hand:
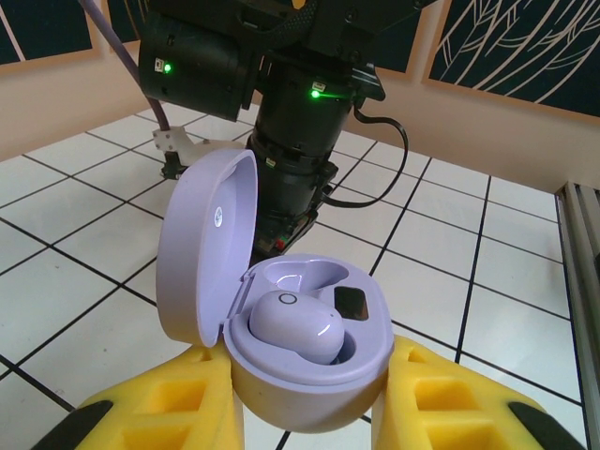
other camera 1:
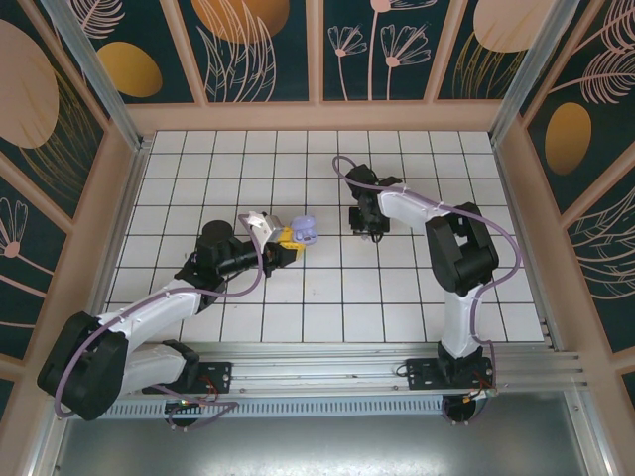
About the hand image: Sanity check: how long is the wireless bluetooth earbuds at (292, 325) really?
It's 0.021 m long.

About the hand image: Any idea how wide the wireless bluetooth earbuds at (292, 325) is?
Just about 0.013 m.

